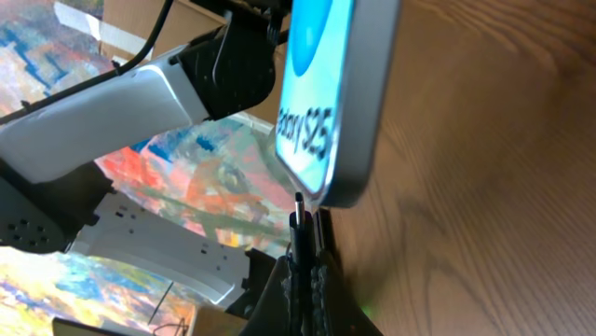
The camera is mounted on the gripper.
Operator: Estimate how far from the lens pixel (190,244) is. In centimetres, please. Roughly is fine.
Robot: 36 centimetres
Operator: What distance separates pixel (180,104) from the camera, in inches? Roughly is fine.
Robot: 9 inches
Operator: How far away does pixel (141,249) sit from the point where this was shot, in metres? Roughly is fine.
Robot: 0.33 metres
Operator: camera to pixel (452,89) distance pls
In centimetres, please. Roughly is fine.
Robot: 41 centimetres
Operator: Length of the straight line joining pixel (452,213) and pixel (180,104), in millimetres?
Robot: 301 millimetres
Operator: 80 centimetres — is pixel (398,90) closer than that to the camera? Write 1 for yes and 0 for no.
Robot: 1
